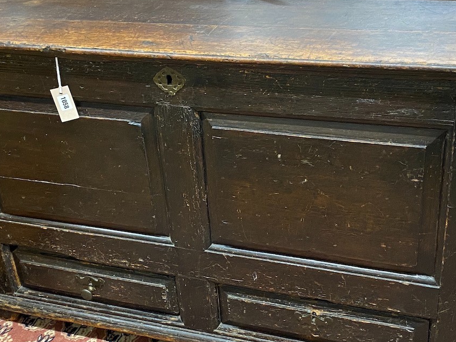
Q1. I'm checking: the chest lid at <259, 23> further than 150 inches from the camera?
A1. no

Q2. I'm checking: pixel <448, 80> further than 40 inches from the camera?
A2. yes

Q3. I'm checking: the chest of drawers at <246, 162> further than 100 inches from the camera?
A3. no

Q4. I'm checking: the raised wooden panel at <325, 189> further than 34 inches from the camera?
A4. yes

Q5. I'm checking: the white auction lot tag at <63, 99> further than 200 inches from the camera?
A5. no

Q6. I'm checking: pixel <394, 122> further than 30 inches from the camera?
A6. yes

